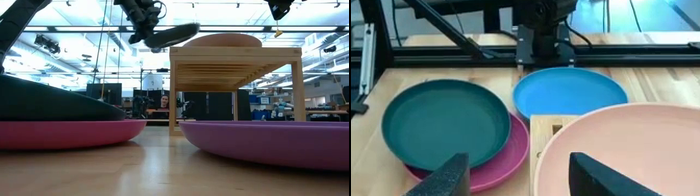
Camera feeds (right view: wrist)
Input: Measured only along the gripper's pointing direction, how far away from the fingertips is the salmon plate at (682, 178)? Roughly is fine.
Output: Roughly 13 cm.
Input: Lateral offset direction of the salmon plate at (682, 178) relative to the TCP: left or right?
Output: From what I can see, right.
